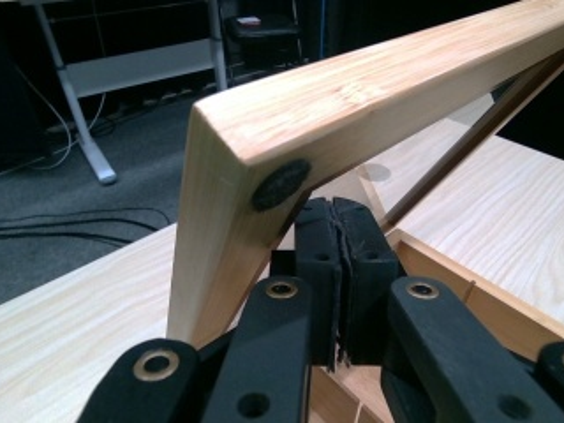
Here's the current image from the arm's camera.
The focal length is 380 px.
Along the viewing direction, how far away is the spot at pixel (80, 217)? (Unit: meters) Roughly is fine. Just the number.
1.5
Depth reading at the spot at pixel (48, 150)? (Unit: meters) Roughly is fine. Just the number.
1.7
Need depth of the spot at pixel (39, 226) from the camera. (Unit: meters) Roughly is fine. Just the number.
1.5
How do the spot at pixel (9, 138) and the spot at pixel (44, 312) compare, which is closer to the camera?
spot at pixel (44, 312)
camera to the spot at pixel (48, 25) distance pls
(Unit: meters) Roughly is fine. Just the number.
1.5
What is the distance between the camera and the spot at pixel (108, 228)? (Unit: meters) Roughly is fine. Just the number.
1.4
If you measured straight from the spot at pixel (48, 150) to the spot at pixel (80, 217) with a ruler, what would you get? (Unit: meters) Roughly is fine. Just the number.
0.4
